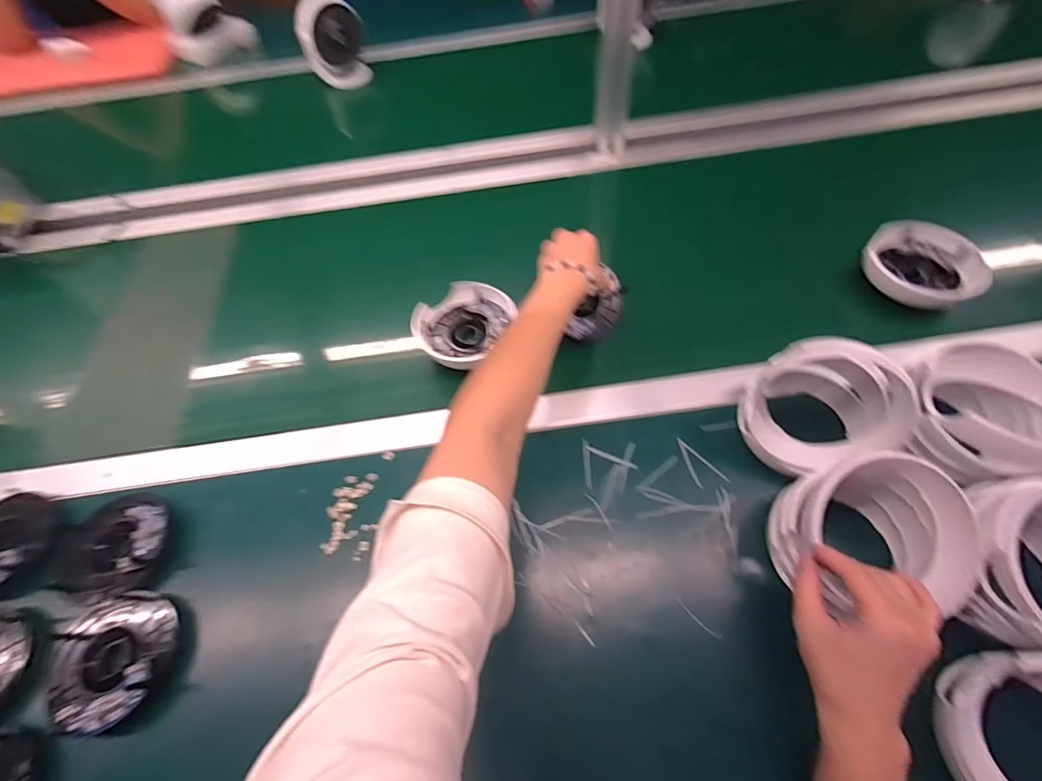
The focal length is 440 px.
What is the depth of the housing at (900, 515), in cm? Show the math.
Opposite edges: (767, 534), (980, 534)
Actual span ≈ 17.0 cm
Span in pixels = 980 - 767 = 213 px
Distance = focal length × actual span / span in pixels = 440 × 17.0 / 213 = 35.1 cm
